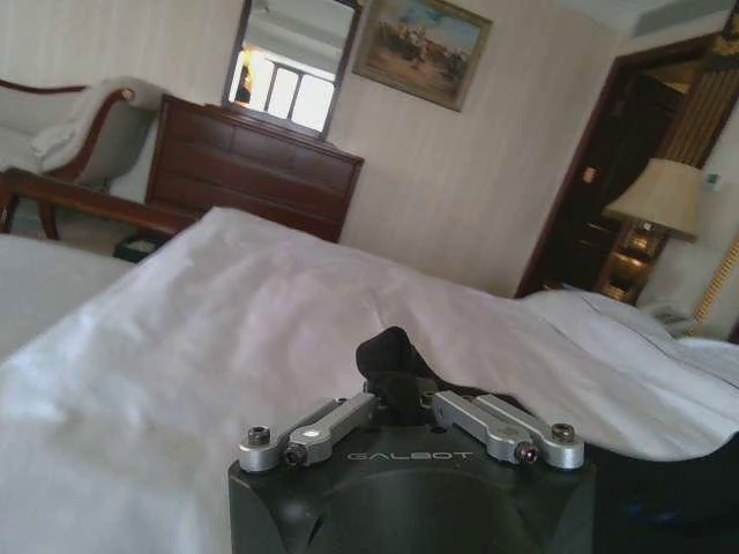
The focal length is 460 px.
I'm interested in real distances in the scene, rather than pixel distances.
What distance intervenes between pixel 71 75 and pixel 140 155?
0.630 metres

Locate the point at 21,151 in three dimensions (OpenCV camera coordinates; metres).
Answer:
(-1.753, -0.659, 2.263)

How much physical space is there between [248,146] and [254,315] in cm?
217.0

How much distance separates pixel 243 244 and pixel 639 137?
10.423 feet

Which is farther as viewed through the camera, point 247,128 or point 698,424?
point 247,128

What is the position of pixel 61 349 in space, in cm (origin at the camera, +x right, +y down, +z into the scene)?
(-33.8, 7.2, 49.4)

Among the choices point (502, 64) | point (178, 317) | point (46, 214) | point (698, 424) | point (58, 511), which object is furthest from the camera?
point (502, 64)

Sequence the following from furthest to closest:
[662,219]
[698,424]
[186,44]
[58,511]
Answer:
[186,44], [662,219], [698,424], [58,511]

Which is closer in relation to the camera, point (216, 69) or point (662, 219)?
point (662, 219)

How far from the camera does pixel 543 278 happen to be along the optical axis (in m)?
3.520

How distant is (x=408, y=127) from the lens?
3173 mm

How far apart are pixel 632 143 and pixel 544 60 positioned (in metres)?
0.854

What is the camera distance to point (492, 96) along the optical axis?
3.198 m

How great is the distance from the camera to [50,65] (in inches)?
107.08

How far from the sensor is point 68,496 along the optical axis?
0.296 meters

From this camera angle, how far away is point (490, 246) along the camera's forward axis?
3532 mm

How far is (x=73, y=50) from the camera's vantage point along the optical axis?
2.718 m

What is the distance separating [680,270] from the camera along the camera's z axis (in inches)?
89.58

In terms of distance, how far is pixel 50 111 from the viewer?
266.9cm

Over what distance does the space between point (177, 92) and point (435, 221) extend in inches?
76.49

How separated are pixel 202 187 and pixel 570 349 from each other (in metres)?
2.239

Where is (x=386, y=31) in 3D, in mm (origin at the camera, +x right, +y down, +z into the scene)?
(95, -1636, 2948)

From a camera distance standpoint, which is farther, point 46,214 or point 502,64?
point 502,64
